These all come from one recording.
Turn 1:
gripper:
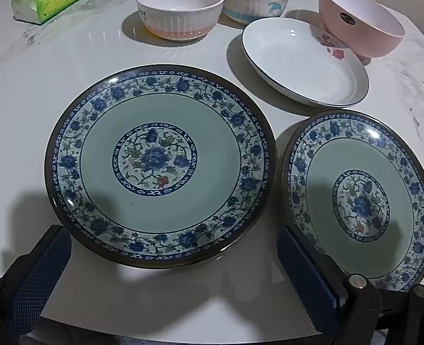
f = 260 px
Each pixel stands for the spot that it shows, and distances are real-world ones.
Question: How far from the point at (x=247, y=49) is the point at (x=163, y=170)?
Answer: 17.4cm

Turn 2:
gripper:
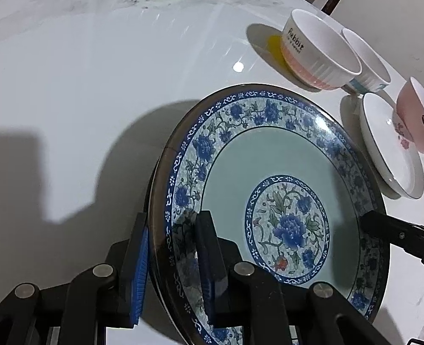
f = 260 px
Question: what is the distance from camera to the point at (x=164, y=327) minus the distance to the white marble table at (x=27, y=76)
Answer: -2.6cm

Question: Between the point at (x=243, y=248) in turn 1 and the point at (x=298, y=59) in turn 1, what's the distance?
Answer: 26.0cm

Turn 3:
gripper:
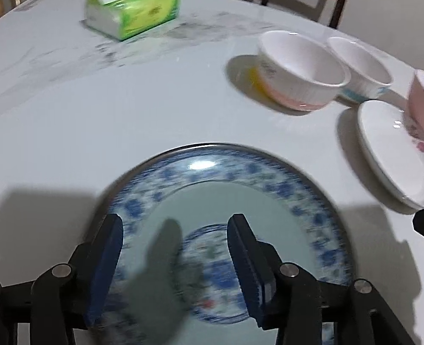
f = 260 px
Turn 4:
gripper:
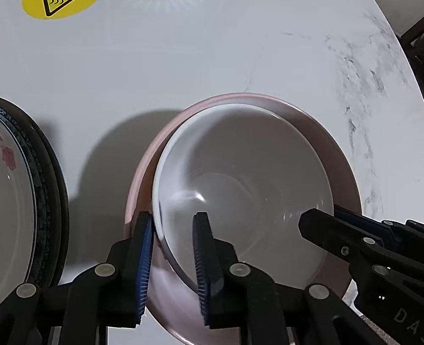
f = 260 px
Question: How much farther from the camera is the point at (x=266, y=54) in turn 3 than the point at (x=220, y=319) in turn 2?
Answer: 18.2cm

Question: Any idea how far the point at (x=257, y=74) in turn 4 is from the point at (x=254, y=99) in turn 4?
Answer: 13.8cm

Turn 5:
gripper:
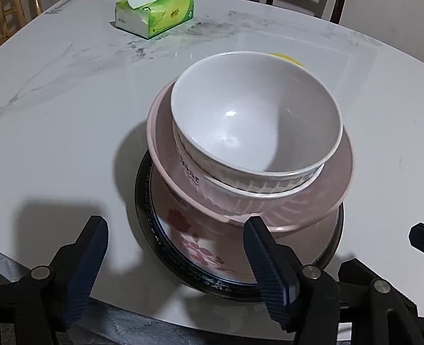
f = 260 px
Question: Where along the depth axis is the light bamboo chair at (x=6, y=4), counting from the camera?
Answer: 87.0cm

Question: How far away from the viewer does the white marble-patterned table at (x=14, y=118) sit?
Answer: 28.4cm

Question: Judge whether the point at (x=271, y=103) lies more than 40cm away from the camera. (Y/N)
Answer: N

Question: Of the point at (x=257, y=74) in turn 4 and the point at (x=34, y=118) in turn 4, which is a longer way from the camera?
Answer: the point at (x=257, y=74) in turn 4

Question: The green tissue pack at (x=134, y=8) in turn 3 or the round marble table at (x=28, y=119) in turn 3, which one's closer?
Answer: the round marble table

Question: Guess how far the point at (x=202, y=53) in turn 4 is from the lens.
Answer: 24.7cm

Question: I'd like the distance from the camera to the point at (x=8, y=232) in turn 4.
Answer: 14.7cm

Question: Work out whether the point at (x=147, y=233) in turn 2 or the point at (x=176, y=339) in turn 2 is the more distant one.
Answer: the point at (x=176, y=339) in turn 2

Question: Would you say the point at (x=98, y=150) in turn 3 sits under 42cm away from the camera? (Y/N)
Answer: Y

